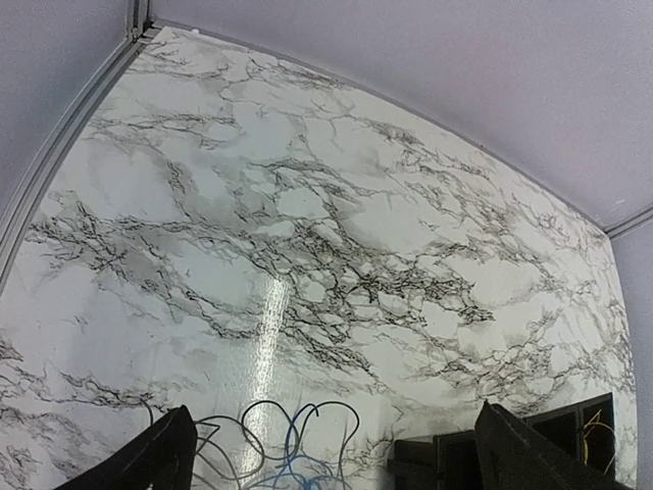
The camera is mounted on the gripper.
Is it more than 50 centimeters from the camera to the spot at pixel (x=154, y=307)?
No
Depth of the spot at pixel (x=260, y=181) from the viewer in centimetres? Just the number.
35.9
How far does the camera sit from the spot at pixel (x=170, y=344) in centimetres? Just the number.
26.2
